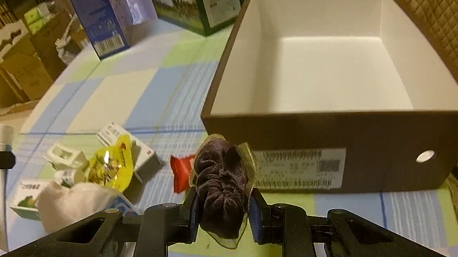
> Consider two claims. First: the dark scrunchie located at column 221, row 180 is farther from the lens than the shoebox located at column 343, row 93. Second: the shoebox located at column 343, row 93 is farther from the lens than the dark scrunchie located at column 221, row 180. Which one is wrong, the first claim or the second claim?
the first claim
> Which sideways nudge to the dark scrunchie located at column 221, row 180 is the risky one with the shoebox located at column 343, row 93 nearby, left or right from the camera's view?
right
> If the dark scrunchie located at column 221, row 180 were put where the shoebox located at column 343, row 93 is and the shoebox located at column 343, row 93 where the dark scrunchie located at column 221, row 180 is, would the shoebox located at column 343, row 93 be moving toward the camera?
yes
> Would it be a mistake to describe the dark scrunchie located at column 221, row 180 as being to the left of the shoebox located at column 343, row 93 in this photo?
no
